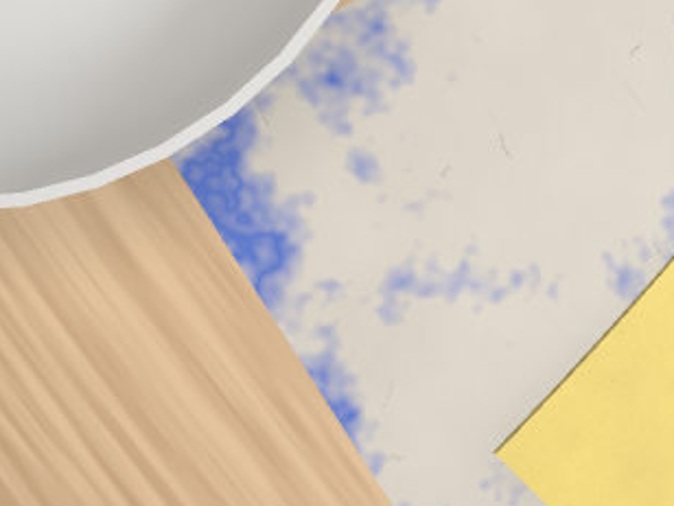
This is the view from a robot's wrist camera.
Guess how far pixel <598, 478> is from the lens. A rough figure will do.
=> approximately 23 cm
Measure how far pixel <200, 182> and pixel <598, 478> are from each other. A rough figure will do.
=> approximately 13 cm
If you stretched a string from pixel <659, 476> straight to pixel <659, 242>, how long would it be? A rough figure will do.
=> approximately 7 cm
For the log: distance between pixel <596, 445> and pixel <29, 277>? A rough figure will do.
=> approximately 16 cm
